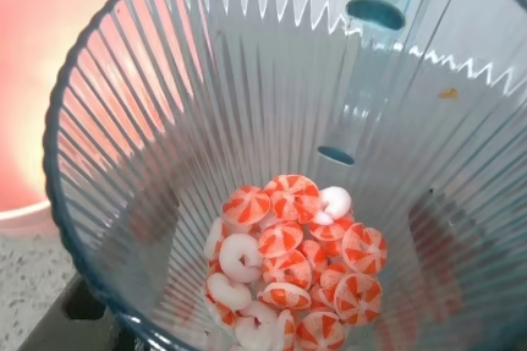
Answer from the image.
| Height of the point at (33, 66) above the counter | 1.6 inches |
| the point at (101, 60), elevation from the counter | 5.4 inches |
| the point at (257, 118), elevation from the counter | 3.6 inches |
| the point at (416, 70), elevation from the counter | 4.4 inches |
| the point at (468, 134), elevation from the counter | 4.3 inches |
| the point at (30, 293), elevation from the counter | 0.0 inches |
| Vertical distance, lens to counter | 8.1 inches |
